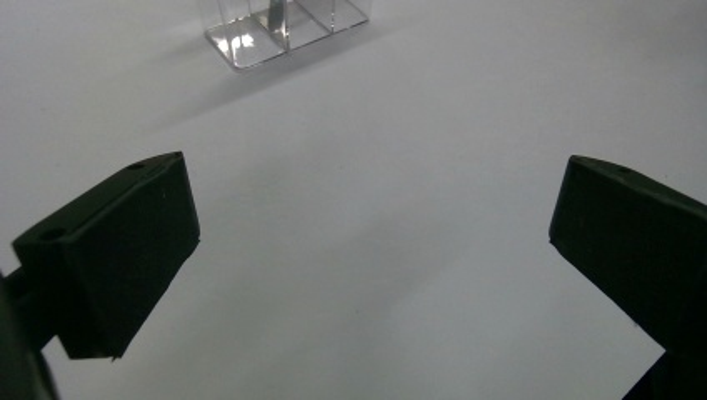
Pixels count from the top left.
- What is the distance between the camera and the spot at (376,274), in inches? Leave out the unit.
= 7.4
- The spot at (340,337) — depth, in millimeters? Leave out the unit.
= 171
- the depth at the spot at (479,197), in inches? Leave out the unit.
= 8.7
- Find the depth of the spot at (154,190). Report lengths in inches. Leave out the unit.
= 2.9
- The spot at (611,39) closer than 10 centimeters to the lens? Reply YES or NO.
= NO
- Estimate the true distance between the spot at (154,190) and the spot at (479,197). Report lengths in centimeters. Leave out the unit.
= 18.9
